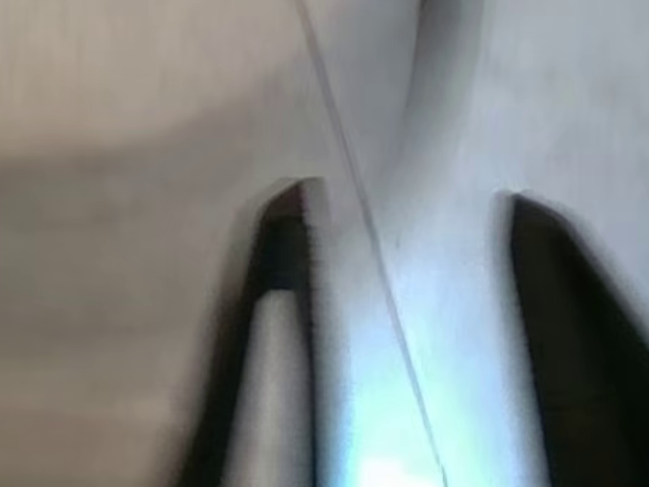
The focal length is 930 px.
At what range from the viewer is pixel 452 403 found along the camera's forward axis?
17.77 inches

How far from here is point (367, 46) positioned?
28.3 centimetres

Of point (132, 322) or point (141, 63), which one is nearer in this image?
point (141, 63)

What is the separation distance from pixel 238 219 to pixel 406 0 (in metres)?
0.104

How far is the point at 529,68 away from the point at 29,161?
0.540ft

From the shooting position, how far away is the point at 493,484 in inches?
20.61

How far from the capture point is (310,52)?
283 millimetres

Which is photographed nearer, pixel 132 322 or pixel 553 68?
pixel 553 68

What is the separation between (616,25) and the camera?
0.947 feet

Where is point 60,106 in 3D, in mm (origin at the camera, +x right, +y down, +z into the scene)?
(-82, -42, 287)

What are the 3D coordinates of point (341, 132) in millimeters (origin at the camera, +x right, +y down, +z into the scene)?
(5, -37, 309)

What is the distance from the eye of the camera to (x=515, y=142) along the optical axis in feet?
1.055

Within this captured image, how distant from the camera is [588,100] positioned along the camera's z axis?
0.311 meters

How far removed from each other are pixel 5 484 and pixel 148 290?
0.173 meters

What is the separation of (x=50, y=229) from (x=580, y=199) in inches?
7.67

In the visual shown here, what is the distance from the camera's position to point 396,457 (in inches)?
19.14

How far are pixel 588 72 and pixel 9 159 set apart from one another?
0.624 feet

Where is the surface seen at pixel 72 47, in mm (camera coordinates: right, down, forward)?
(-74, -57, 271)

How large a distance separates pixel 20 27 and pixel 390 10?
106mm

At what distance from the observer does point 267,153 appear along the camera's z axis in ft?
1.024
